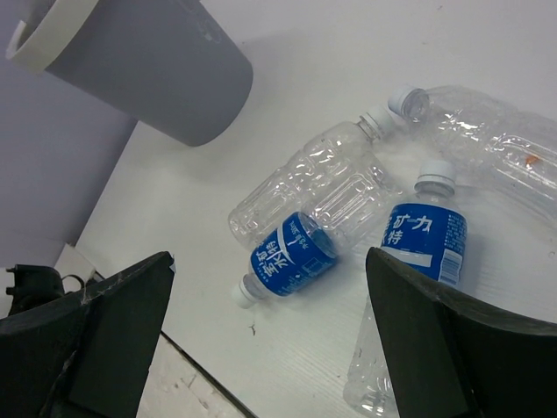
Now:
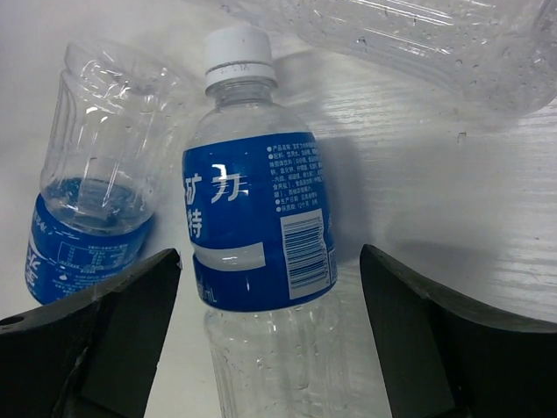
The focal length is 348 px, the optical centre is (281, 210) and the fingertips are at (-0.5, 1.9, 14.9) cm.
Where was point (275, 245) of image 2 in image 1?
[437, 260]
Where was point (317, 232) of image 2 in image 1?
[458, 266]
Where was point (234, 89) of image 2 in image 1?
[432, 186]
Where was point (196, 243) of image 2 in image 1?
[391, 247]
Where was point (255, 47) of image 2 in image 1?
[452, 173]
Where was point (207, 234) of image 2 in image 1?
[402, 243]
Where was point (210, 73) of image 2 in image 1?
[424, 176]
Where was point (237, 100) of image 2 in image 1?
[432, 191]
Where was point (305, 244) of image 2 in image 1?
[451, 268]
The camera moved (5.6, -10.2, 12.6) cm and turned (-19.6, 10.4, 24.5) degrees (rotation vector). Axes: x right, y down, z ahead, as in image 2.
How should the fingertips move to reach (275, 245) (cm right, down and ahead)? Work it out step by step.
Match in image 1: (437, 260)
Lens distortion: small
Without the rotation = (437, 260) rotated by (19.6, -10.4, -24.5) degrees = (353, 88)
Parallax in y = 88 − 245 = -157 px
Pixels from centre = 88 − 210 = -122 px
Depth = (focal length × move down − pixels from centre × move ahead) ÷ parallax = (348 × (-10.2) − (-122) × 12.6) ÷ (-157) = (-3549.6 − (-1537.2)) ÷ (-157) = -2012.4 ÷ (-157) = 12.8 cm
Right of the camera = (x − centre x) × depth ÷ focal length = (275 − 281) × 12.8 ÷ 348 = -0.2 cm
Down from the camera = (y − centre y) × depth ÷ focal length = (245 − 210) × 12.8 ÷ 348 = 1.3 cm
Offset = (right, down, depth) − fingertips = (-0.2, 1.3, 12.8) − (-0.5, 1.9, 14.9) = (0.3, -0.6, -2.1) cm
Between the fingers? no
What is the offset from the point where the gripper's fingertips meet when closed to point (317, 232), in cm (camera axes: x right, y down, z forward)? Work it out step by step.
Match in image 1: (458, 266)
Lens distortion: small
Without the rotation = (458, 266) rotated by (19.6, -10.4, -24.5) degrees = (373, 86)
Parallax in y = 86 − 232 = -146 px
Pixels from centre = 86 − 210 = -124 px
Depth = (focal length × move down − pixels from centre × move ahead) ÷ parallax = (348 × (-10.2) − (-124) × 12.6) ÷ (-146) = (-3549.6 − (-1562.4)) ÷ (-146) = -1987.2 ÷ (-146) = 13.6 cm
Right of the camera = (x − centre x) × depth ÷ focal length = (317 − 281) × 13.6 ÷ 348 = 1.4 cm
Down from the camera = (y − centre y) × depth ÷ focal length = (232 − 210) × 13.6 ÷ 348 = 0.9 cm
Offset = (right, down, depth) − fingertips = (1.4, 0.9, 13.6) − (-0.5, 1.9, 14.9) = (1.9, -1.0, -1.3) cm
Between the fingers? maybe
